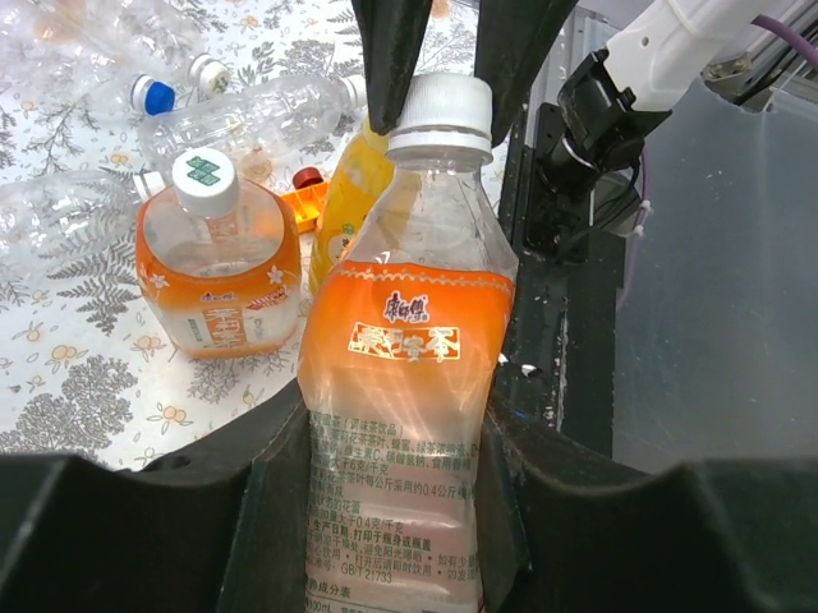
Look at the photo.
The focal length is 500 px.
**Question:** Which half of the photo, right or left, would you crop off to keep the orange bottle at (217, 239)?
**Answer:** right

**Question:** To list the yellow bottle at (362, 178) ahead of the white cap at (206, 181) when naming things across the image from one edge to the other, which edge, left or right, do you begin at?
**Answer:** right

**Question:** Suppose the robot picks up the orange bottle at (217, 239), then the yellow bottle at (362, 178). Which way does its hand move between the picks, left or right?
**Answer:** right

